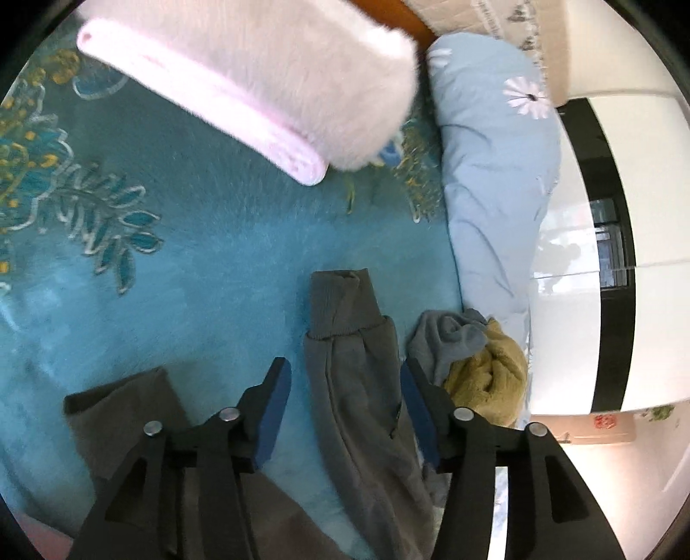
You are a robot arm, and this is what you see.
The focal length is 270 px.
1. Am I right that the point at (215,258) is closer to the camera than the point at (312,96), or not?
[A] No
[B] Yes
A
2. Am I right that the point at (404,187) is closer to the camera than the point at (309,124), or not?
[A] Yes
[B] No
B
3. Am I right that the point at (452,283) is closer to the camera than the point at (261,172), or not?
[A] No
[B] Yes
A
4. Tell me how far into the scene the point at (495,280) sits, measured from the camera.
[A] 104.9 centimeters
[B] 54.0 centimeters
B
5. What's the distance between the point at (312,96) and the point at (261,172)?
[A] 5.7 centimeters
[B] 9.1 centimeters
B
